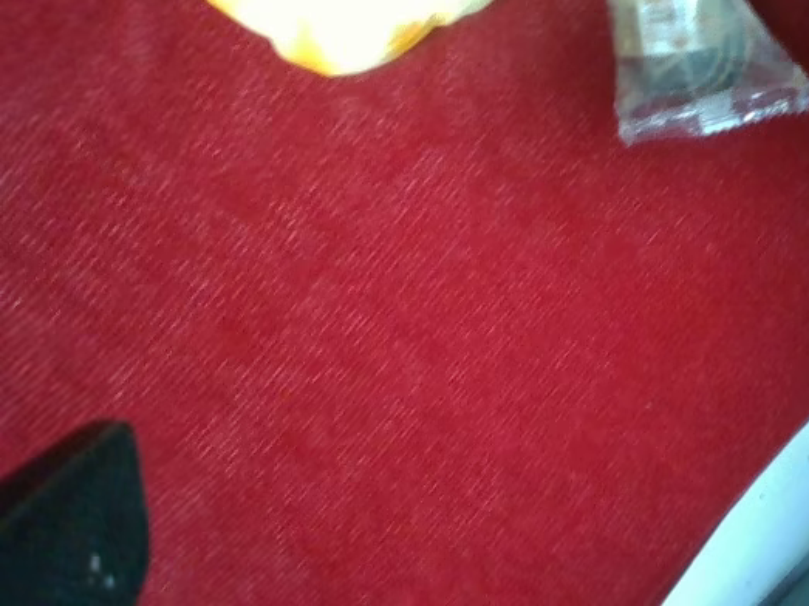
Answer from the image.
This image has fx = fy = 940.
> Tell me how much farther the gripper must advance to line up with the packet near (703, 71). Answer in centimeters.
16.1 cm
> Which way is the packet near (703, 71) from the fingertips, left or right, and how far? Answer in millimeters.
54 mm right
